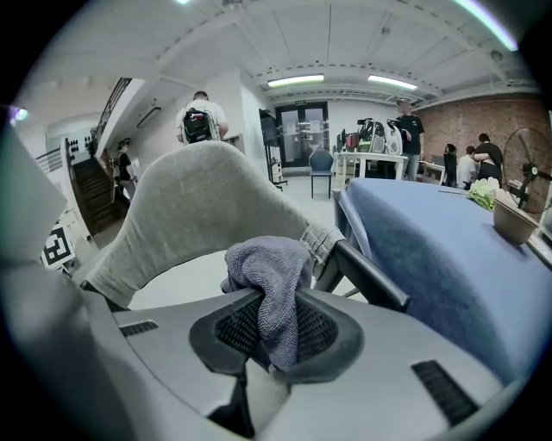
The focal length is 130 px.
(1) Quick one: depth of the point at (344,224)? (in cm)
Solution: 35.2
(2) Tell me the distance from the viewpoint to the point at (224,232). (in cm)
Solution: 31.2
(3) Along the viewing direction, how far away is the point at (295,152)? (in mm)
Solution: 4751
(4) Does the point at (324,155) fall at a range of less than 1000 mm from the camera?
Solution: No
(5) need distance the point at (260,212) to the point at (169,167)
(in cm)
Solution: 24.8
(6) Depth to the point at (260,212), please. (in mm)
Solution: 274
